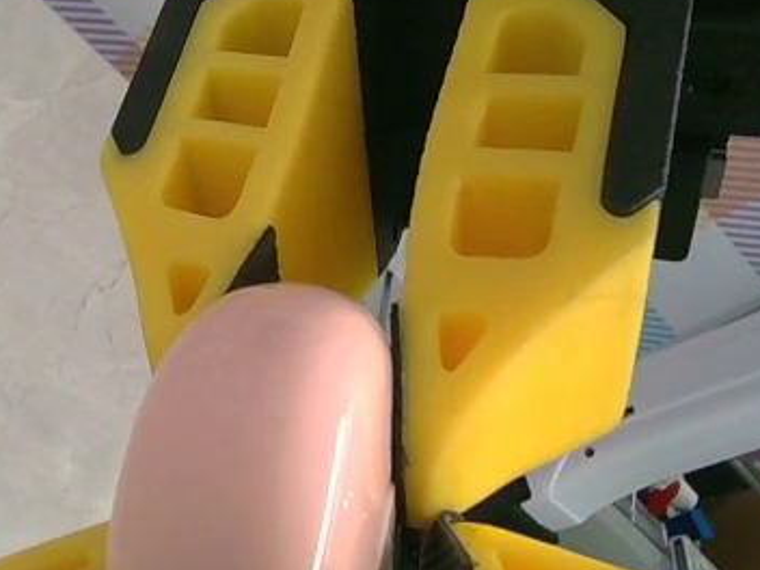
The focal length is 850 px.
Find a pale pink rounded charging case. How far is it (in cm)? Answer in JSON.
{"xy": [251, 519], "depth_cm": 6.1}
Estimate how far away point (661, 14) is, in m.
0.10
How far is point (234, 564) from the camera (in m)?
0.06
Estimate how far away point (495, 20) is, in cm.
9.8
